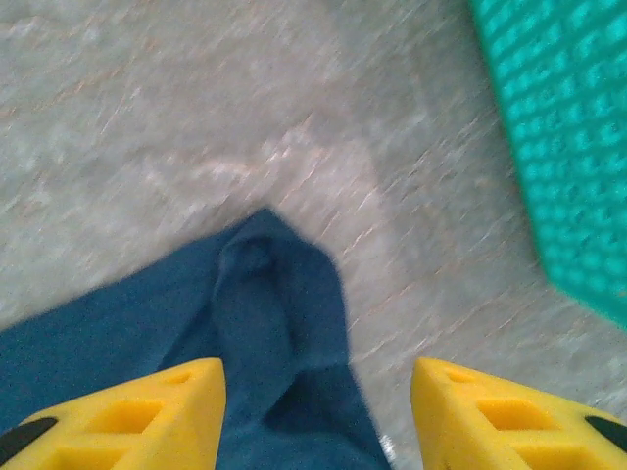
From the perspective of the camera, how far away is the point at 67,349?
0.17 meters

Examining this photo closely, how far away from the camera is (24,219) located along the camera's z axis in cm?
16.4

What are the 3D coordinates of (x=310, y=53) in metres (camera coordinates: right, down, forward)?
(-0.004, -0.087, 0.186)

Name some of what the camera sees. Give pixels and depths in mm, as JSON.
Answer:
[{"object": "table", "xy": [197, 118], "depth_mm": 177}, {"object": "navy t-shirt", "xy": [265, 323], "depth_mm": 177}]

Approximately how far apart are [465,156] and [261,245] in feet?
0.39

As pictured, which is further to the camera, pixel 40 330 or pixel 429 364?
pixel 40 330

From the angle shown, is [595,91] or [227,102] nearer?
[595,91]

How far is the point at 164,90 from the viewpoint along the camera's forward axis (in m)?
0.17

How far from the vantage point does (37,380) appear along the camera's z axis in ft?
0.54

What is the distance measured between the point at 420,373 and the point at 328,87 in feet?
0.48

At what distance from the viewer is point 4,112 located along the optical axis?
0.528ft

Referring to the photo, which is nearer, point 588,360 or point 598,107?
point 598,107

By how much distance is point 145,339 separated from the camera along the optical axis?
173mm

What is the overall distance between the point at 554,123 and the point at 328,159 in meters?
0.10

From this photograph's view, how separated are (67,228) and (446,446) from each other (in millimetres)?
170

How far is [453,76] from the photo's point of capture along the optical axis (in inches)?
7.95

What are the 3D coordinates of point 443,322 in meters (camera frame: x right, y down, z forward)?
(0.067, 0.049, 0.205)

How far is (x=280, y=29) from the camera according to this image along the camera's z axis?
0.18m
